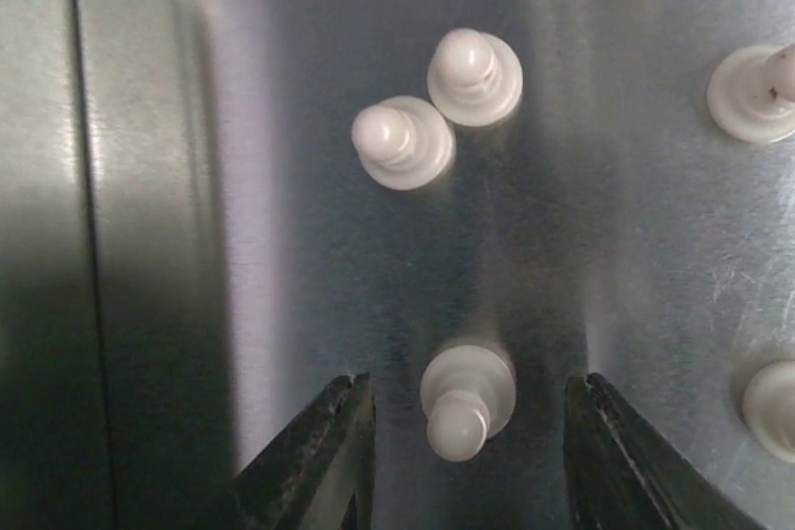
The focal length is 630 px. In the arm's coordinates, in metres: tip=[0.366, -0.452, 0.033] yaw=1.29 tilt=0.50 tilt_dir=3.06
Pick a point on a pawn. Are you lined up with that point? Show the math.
Pawn: pixel (772, 80)
Spot straight below the gripper: (468, 407)
Error right in the picture ≈ 0.045 m
Error up in the picture ≈ 0.048 m
Picture right, in the arm's axes = (cos(yaw), sin(yaw)) = (cos(1.29), sin(1.29)) = (0.277, 0.961)
Picture up, in the arm's axes = (-sin(yaw), cos(yaw)) = (-0.961, 0.277)
Move = error right × picture right + error up × picture up = 0.045 × (0.277, 0.961) + 0.048 × (-0.961, 0.277) = (-0.034, 0.057) m
Target = tip + move = (0.366, -0.452) + (-0.034, 0.057) = (0.332, -0.395) m
Length of the move = √((-0.034)² + 0.057²) = 0.066 m
Lined up (within 0.02 m)? 0.066 ≥ 0.02, so no
